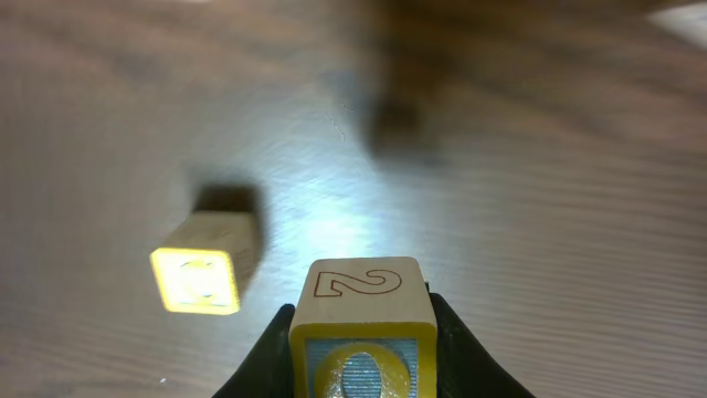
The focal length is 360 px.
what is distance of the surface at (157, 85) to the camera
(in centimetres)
About 13.7 centimetres.
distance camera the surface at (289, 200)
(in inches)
It's 6.0 inches away.
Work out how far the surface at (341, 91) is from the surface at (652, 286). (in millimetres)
I get 156 millimetres.
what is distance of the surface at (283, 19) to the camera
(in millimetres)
About 123 millimetres from the camera.
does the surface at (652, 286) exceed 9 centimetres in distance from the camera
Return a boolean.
True
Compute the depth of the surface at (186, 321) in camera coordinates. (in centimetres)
Looks like 18.8 centimetres.
